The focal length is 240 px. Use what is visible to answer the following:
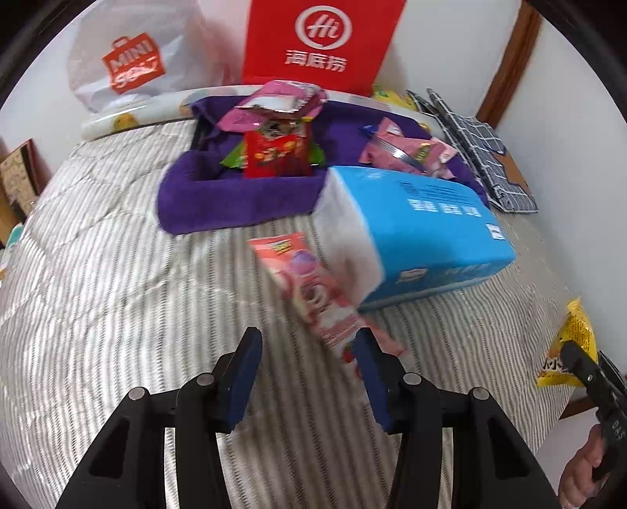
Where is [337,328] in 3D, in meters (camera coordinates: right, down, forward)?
(0.016, 0.032, 0.134)

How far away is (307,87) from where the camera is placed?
219 millimetres

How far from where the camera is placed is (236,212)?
162mm

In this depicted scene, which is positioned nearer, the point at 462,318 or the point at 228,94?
the point at 462,318

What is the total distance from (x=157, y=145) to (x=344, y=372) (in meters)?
0.310

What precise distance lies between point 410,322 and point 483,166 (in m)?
0.342

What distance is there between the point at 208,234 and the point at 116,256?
0.079 m

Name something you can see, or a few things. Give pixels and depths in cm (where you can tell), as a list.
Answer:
- purple towel (234,199): 15.3 cm
- blue tissue pack (415,231): 12.3 cm
- pink-red snack packet (309,289): 14.0 cm
- red snack bag (276,150): 16.2 cm
- white Miniso plastic bag (133,66)
- red paper bag (317,42)

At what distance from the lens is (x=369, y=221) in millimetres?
121

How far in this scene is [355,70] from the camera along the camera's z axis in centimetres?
29.1

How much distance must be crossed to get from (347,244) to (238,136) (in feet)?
0.654

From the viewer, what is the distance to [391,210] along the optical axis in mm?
128

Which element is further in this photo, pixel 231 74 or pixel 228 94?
pixel 231 74

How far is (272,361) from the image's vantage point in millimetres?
129

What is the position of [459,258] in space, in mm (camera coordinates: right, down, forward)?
(90, -8, 124)

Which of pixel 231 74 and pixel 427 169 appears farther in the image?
pixel 231 74

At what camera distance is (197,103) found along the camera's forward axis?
0.706ft

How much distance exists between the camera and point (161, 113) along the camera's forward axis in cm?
23.2
